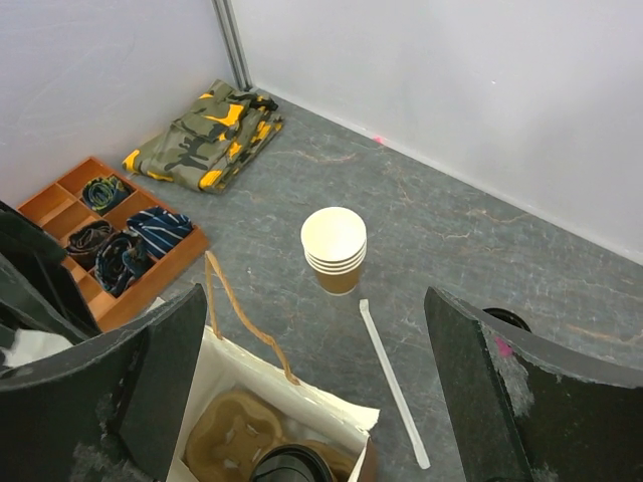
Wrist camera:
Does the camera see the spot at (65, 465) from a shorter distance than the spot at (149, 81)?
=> yes
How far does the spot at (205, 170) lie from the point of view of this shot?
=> 76.3 centimetres
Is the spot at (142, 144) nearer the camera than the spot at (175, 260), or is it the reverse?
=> the spot at (175, 260)
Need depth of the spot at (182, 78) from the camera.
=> 89.1 centimetres
